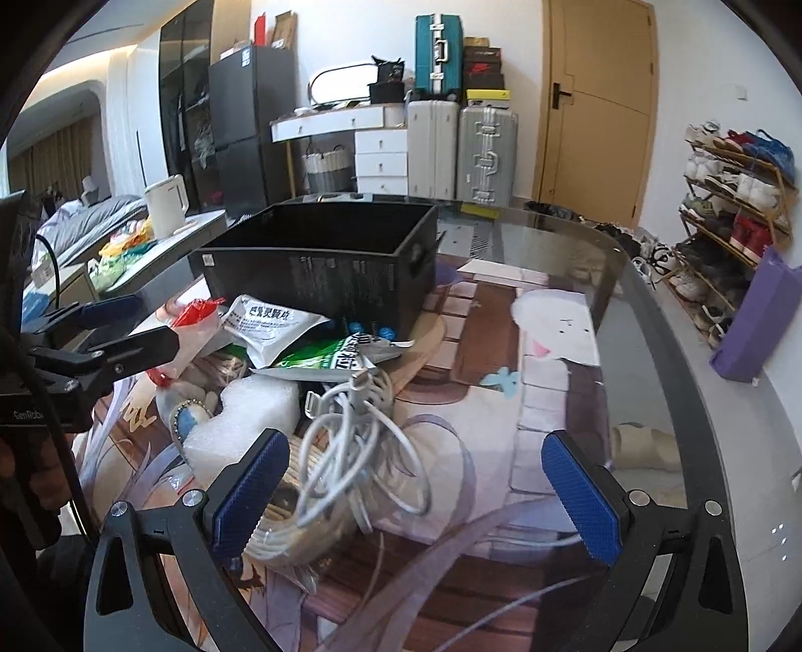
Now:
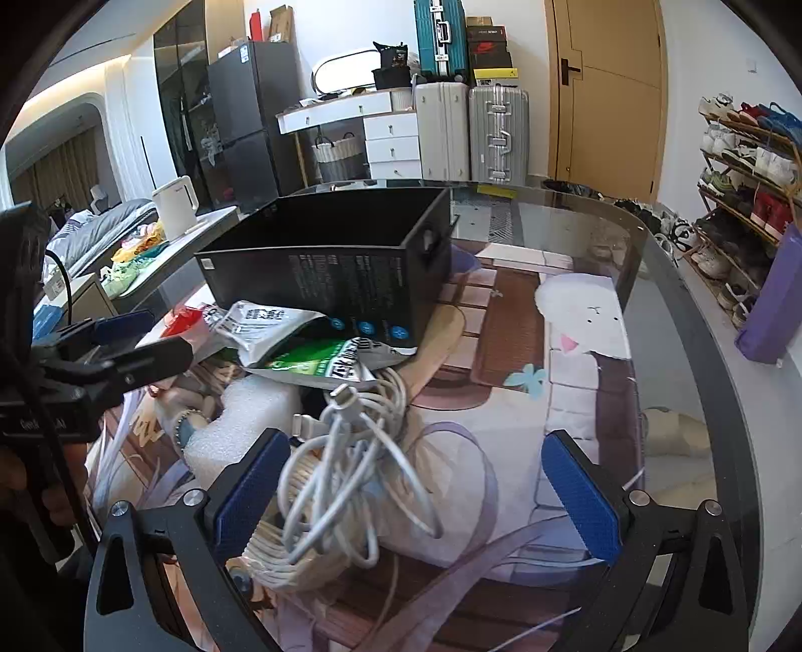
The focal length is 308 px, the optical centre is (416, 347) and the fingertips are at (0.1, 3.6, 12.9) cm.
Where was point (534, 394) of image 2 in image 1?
[508, 393]
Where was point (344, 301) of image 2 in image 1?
[338, 302]
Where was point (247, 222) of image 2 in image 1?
[245, 224]
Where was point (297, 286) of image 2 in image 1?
[295, 286]
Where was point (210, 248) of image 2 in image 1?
[211, 245]
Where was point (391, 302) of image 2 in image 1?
[381, 305]
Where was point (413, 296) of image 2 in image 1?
[401, 302]
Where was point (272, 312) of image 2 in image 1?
[277, 311]
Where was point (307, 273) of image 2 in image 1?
[305, 275]
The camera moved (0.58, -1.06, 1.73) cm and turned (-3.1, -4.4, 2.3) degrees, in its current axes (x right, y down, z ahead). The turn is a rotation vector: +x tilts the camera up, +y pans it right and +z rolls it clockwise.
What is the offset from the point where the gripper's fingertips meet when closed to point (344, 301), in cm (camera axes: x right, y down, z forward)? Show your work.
Match in image 1: (338, 302)
Lens distortion: small
Corrected for the turn = (338, 302) rotated by (3.1, 4.4, -2.3) degrees = (360, 288)
Disparity in x = 360 - 344 = 16 px
Pixels from centre = 360 - 416 = -56 px
Depth = (focal length * move right - pixels from centre * move ahead) / disparity = (308 * 0.58 - (-56) * 1.73) / 16 = (178.64 - (-96.88)) / 16 = 275.52 / 16 = 17.2 cm
Right of the camera ~ -4.1 cm
Down from the camera ~ -2.7 cm
From the fingertips = (right, down, depth) - fingertips = (-4.1, -2.7, 17.2) - (0.1, 3.6, 12.9) = (-4.2, -6.3, 4.3) cm
If I closed now, would that point be between the fingertips? no
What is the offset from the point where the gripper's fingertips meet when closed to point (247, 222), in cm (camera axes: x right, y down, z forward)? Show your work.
Match in image 1: (245, 224)
Lens distortion: significant, but it mostly cancels in the depth
Corrected for the turn = (245, 224) rotated by (3.1, 4.4, -2.3) degrees = (266, 216)
Disparity in x = 266 - 247 = 19 px
Pixels from centre = 266 - 416 = -150 px
Depth = (focal length * move right - pixels from centre * move ahead) / disparity = (308 * 0.58 - (-150) * 1.73) / 19 = (178.64 - (-259.5)) / 19 = 438.14 / 19 = 23.1 cm
Right of the camera ~ -15.2 cm
Down from the camera ~ -11.3 cm
From the fingertips = (right, down, depth) - fingertips = (-15.2, -11.3, 23.1) - (0.1, 3.6, 12.9) = (-15.3, -14.9, 10.2) cm
If I closed now, would that point be between the fingertips? no
